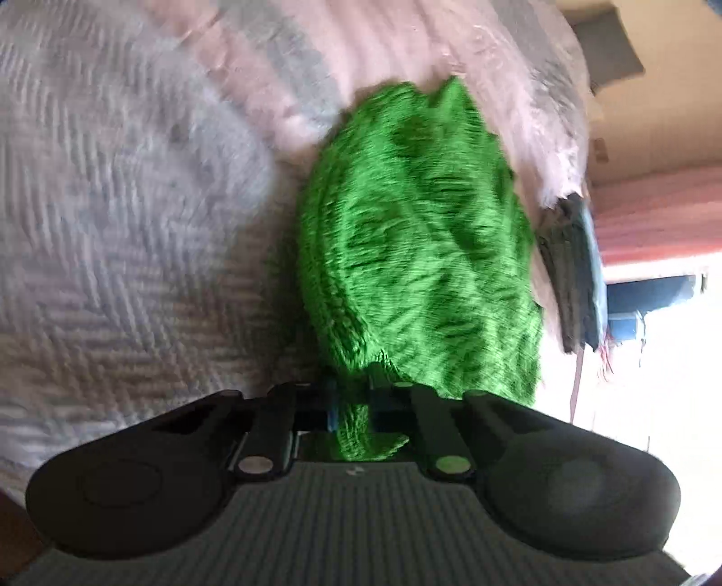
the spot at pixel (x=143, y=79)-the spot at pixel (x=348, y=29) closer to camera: The spot at pixel (x=143, y=79).
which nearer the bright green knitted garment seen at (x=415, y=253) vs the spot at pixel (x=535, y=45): The bright green knitted garment seen at (x=415, y=253).
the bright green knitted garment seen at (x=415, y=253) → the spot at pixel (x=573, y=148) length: 1.157 meters.
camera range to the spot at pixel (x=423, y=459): 0.062 meters.
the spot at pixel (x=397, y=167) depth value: 0.252 meters.
